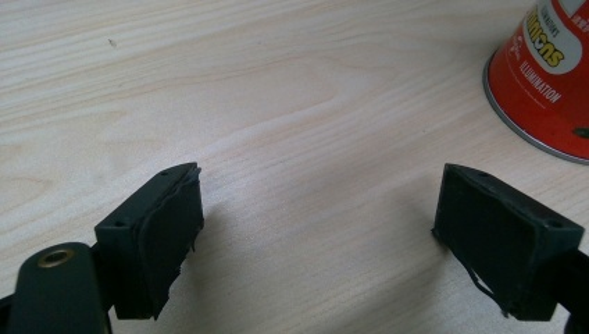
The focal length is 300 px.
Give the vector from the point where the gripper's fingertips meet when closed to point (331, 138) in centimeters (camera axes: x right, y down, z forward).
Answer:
(0.5, -1.9, 0.5)

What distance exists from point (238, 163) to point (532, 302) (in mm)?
92

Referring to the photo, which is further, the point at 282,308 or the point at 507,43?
the point at 507,43

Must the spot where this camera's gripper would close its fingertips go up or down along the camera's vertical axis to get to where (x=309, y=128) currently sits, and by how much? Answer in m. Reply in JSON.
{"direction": "up", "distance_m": 0.023}

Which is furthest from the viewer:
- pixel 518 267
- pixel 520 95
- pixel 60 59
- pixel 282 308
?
pixel 60 59

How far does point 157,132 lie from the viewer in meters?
0.120

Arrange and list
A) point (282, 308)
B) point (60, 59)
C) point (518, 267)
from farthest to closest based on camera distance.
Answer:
point (60, 59) > point (282, 308) > point (518, 267)

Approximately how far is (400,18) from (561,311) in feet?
0.449

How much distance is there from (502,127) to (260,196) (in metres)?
0.101

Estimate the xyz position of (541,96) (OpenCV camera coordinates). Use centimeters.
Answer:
(8.7, -2.5, 10.6)

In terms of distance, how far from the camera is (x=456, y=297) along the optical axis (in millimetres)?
91

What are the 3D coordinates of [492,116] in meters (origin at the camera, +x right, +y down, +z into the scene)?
(0.082, -0.021, 0.124)

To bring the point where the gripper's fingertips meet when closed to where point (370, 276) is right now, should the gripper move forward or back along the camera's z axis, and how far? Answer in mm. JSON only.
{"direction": "back", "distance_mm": 19}

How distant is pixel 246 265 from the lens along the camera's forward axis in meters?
0.096

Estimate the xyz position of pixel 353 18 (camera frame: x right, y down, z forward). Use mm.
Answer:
(30, -76, 153)

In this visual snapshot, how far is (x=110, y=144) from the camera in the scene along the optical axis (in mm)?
118

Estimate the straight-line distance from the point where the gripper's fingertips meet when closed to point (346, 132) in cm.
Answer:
2.5

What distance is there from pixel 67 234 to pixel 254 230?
6.3 cm

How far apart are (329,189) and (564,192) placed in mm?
84

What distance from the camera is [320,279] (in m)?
0.094

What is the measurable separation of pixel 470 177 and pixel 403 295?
41 mm

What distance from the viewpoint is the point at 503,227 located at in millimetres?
65

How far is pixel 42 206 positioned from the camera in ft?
0.347

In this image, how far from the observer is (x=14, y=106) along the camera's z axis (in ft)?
0.415

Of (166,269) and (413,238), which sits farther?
(413,238)

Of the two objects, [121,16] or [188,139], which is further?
[121,16]

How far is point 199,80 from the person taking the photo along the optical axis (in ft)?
0.438
